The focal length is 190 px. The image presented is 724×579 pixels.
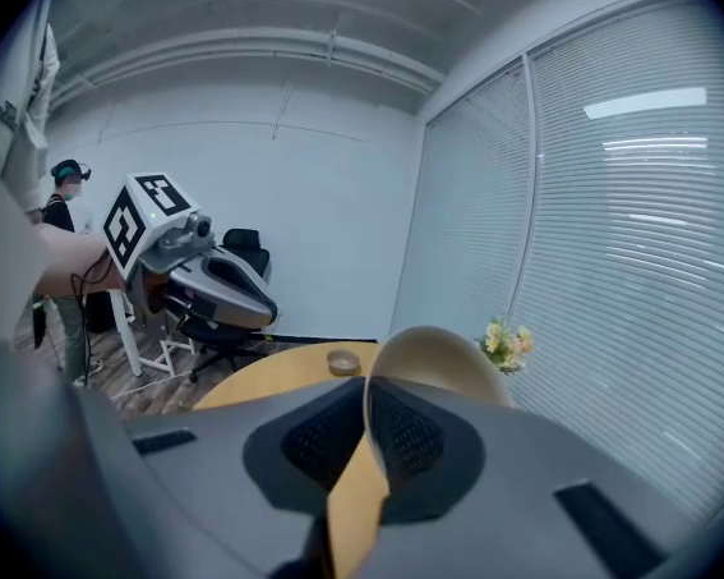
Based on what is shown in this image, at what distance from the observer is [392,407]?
0.286 feet

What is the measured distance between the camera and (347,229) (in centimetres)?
171.4

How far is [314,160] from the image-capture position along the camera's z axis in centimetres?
151.9

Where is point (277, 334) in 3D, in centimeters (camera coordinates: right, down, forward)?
(-86.6, 46.3, 188.4)

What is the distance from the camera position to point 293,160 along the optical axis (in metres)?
1.481

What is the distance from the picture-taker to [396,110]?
5.018ft

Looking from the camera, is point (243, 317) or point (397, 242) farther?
point (397, 242)

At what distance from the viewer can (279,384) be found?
52.3 cm

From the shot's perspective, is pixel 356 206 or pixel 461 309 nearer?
pixel 461 309

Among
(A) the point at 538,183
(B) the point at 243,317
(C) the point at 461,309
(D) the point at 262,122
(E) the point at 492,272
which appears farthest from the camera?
(D) the point at 262,122

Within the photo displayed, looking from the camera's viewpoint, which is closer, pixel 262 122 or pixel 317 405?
pixel 317 405

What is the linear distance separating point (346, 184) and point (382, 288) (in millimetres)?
1042

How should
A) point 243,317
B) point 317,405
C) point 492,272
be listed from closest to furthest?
1. point 317,405
2. point 243,317
3. point 492,272

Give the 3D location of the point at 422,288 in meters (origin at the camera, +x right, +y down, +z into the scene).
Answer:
(0.450, -0.008, 1.406)

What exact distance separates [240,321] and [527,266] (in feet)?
3.035

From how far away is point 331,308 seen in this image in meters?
1.878

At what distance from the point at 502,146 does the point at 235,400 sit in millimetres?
1499

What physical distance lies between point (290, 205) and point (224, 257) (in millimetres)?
1623

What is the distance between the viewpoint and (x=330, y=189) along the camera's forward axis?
1606 millimetres

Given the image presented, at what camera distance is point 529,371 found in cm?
57.6

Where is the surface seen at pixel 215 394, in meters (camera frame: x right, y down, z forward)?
(-0.395, 0.284, 0.416)

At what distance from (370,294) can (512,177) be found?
4.872 ft

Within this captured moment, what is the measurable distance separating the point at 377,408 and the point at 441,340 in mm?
73
